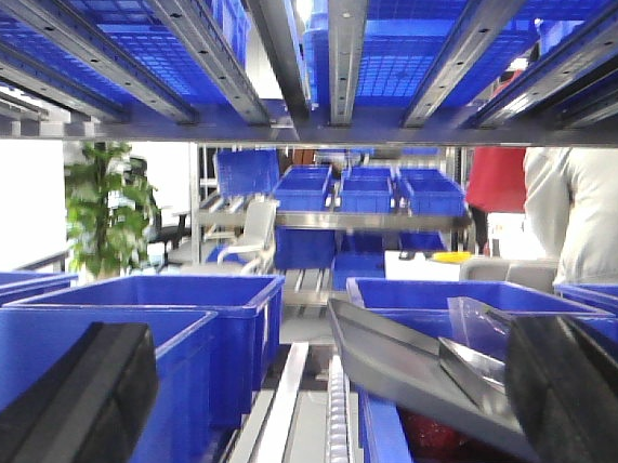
the roller track at <337, 421> or the blue bin at <185, 382> farther away = roller track
sensor-to-surface at <381, 318> distance (cm) = 75.1
d(the roller track at <337, 421>, the blue bin at <185, 382>) (cm) = 23.4
the surface at <577, 387> z distance from camera (cm) = 9.8
